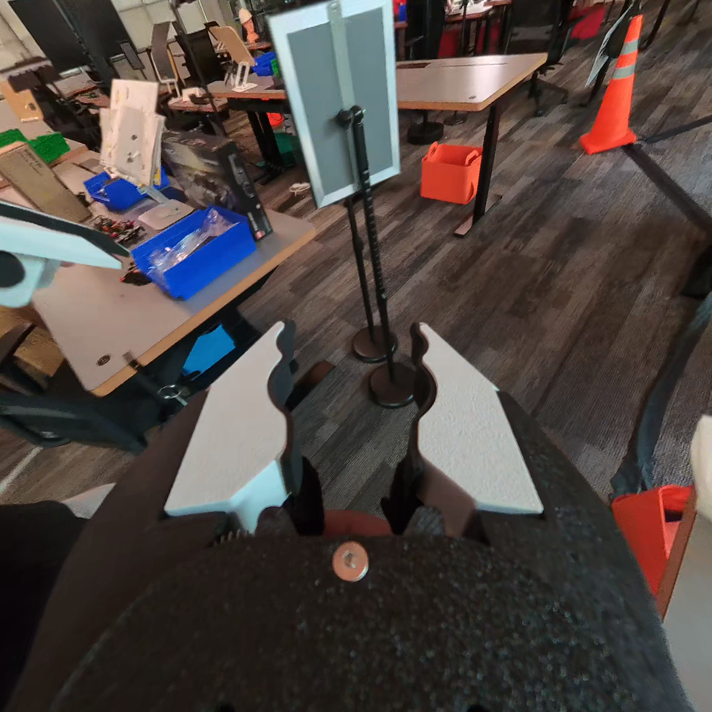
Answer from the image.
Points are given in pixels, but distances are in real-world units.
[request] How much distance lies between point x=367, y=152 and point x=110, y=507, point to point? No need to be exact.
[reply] 3 ft.
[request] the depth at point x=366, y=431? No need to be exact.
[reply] 4 ft.
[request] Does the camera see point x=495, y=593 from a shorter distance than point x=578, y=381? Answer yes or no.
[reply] Yes.
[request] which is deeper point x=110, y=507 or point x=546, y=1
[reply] Point x=546, y=1.
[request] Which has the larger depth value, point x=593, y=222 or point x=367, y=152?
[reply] Point x=593, y=222.
